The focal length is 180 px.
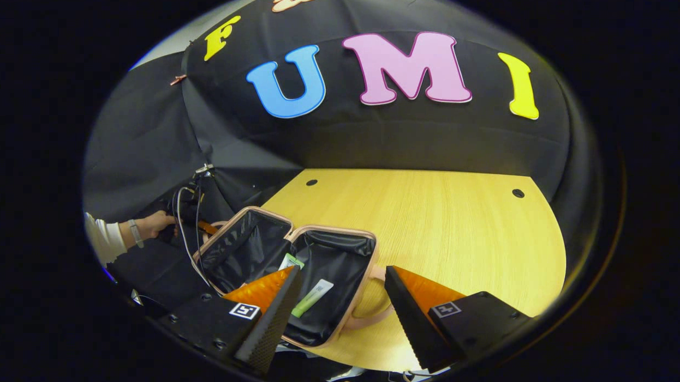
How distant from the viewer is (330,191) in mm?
710

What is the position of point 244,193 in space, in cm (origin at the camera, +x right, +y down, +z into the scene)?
(-48.8, 1.4, 79.2)

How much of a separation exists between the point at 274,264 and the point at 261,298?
13.09 inches

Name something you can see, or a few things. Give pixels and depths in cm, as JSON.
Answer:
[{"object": "bench", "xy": [452, 227], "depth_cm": 41.1}, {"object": "open suitcase", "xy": [330, 266], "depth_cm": 37.8}]

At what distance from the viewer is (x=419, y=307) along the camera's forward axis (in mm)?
72

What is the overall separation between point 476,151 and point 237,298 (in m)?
0.715

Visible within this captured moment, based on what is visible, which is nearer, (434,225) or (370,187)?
(434,225)

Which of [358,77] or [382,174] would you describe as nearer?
[358,77]

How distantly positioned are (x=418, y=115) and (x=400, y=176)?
0.301 metres

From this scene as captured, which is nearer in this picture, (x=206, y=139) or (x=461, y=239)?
(x=461, y=239)

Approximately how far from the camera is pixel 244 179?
0.764 metres

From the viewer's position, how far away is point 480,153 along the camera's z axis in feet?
1.508

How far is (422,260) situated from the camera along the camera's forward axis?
14.05 inches

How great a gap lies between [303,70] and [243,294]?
2.131 feet

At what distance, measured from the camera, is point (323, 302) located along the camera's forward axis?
0.950ft

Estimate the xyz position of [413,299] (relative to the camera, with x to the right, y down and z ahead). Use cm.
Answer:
(4.7, 7.8, 8.2)

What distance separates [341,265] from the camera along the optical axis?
0.373 m

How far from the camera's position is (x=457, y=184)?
55.2 cm
